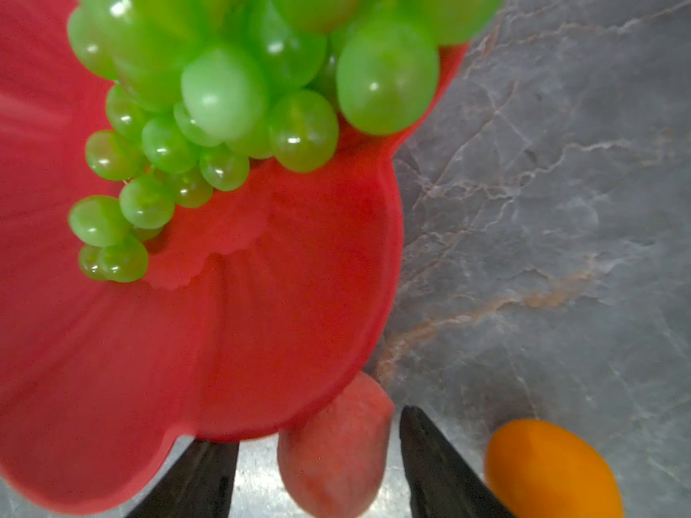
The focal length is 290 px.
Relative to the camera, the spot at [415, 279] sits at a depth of one hundred sixteen millimetres.
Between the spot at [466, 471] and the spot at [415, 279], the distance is sixty millimetres.
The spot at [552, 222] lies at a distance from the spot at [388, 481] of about one hundred nine millimetres.
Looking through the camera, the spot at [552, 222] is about one hundred ten millimetres away.
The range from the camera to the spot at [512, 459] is ninety-one millimetres.
